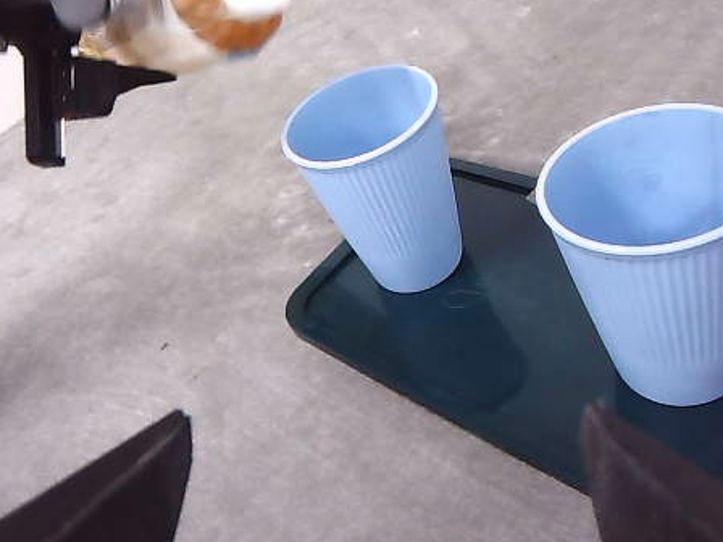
What is the direct line distance between the tray at (502, 358) and the point at (289, 429)? (in cm) 11.6
hey which is further back, the point at (289, 429) or the point at (97, 270) point at (97, 270)
Tell me how far into the scene the point at (681, 520) sits, measured from the camera. (in cm) 8.7
Camera distance of the point at (596, 454)? (in cm) 11.3
